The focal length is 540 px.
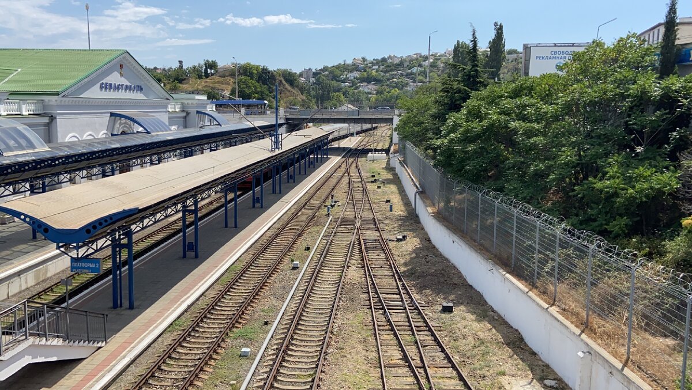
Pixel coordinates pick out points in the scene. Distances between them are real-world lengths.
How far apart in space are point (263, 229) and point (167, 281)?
8.95 meters

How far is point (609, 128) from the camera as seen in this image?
16.5 metres

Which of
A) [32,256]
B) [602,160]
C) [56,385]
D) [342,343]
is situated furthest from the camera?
[32,256]

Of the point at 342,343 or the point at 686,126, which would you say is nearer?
the point at 342,343

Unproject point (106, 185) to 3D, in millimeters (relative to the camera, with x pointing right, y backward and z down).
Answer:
(-7213, -16391, -296)

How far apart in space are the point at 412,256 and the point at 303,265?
453cm

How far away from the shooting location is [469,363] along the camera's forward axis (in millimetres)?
11922

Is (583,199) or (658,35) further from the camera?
(658,35)

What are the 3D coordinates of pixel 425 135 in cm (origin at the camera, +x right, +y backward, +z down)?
(560, -3838, -424)

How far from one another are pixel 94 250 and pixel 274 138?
2750 cm

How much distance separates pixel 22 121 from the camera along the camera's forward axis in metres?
30.3

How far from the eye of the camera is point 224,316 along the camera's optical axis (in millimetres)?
14945

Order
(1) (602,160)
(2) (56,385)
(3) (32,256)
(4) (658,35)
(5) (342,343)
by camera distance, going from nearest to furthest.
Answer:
1. (2) (56,385)
2. (5) (342,343)
3. (1) (602,160)
4. (3) (32,256)
5. (4) (658,35)

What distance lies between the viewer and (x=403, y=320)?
578 inches

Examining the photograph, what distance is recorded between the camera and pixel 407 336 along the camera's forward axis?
13531mm

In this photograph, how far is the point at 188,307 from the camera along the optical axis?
15.7 metres

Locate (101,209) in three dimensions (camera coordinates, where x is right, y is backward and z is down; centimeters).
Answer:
(-618, -1371, 36)

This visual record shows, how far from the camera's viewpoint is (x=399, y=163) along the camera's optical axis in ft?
163

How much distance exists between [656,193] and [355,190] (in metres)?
28.2

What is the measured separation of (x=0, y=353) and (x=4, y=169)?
475 inches

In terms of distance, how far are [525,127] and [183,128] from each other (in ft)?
148

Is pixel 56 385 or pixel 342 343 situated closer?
pixel 56 385

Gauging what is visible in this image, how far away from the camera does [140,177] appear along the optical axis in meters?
18.4
